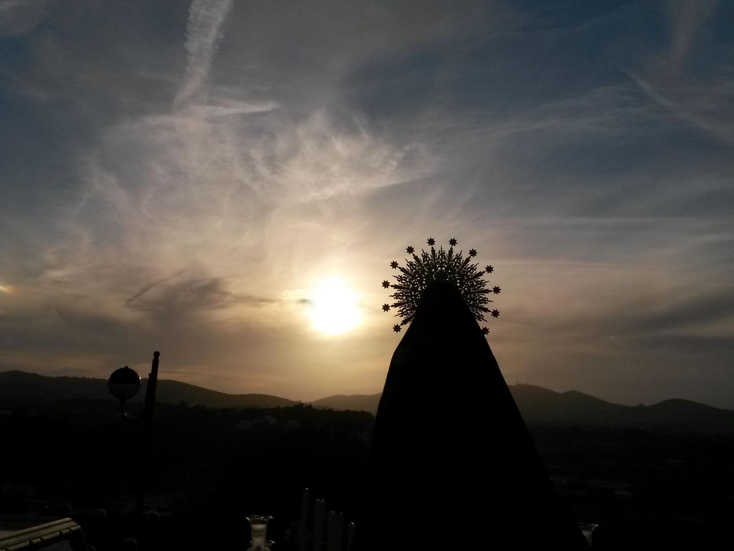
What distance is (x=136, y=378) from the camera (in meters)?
8.82

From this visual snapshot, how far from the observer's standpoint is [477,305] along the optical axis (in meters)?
5.74

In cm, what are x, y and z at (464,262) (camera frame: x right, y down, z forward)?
(91, -12, 571)

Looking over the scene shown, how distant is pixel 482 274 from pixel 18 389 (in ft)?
236

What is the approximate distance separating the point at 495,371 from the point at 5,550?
15.1 ft

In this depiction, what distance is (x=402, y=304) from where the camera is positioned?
5840mm

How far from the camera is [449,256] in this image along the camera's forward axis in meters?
5.78

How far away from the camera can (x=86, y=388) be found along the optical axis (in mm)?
68622

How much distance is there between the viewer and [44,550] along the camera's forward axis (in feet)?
20.0

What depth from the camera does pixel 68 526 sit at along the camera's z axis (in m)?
6.77

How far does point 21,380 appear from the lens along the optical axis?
2645 inches

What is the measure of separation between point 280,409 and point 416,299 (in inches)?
2224

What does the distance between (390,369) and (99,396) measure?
67.4m

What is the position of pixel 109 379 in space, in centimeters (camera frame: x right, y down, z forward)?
(-369, 150, 863)

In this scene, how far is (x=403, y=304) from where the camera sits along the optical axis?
5.84m

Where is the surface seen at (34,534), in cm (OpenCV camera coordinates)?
(-335, 261, 603)

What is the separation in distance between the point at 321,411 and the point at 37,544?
170 feet
